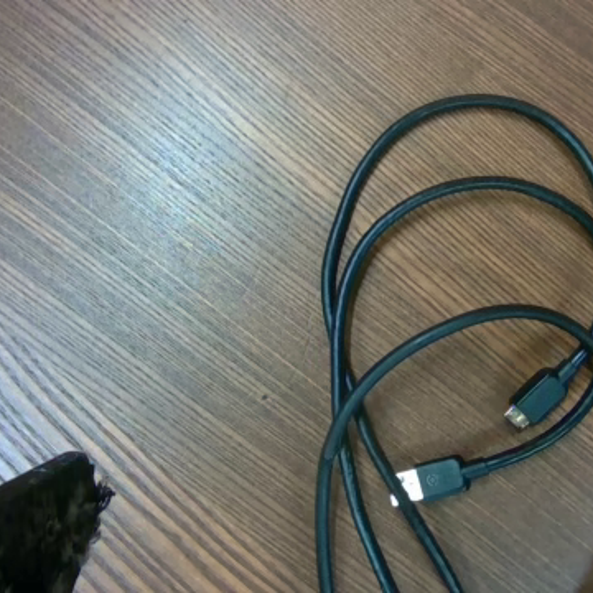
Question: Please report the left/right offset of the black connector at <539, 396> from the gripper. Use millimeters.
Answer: 74 to the right

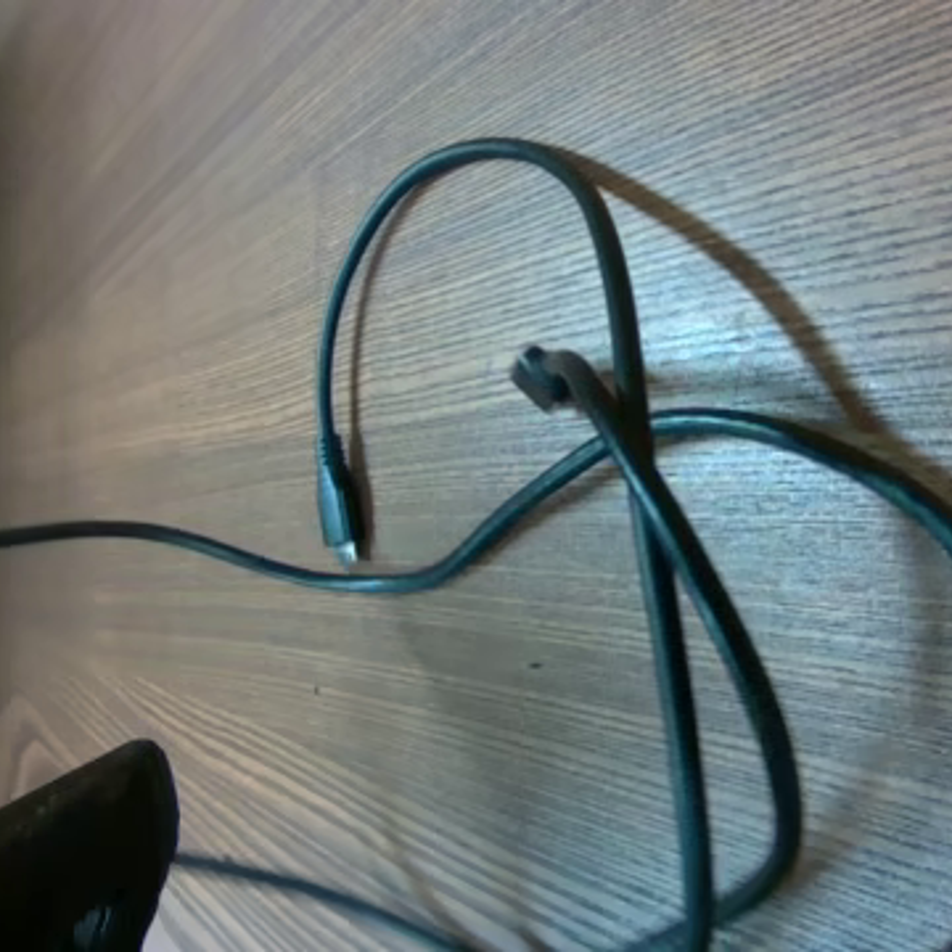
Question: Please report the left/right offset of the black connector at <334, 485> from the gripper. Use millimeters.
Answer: 91 to the left

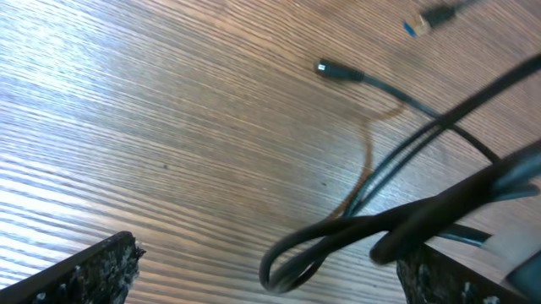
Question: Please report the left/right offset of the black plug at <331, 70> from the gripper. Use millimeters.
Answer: 49 to the right

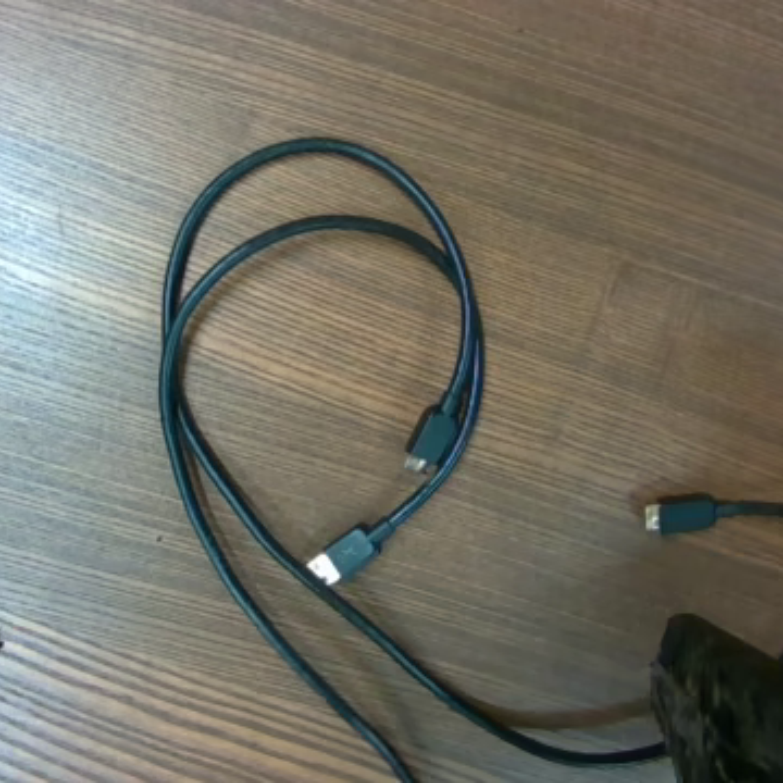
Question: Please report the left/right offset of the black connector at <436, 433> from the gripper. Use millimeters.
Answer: 43 to the right

